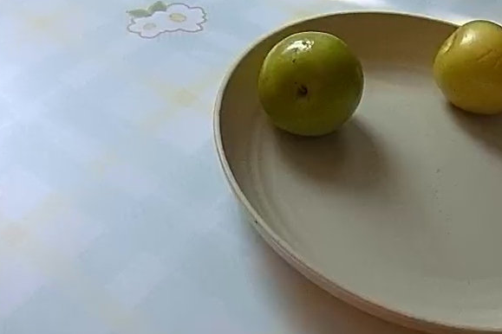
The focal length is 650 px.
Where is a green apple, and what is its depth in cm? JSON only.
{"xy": [309, 76], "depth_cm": 26.4}
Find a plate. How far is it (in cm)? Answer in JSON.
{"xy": [434, 217], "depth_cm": 27.5}
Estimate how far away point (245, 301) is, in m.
0.24
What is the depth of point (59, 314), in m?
0.22
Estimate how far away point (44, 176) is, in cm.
25.6
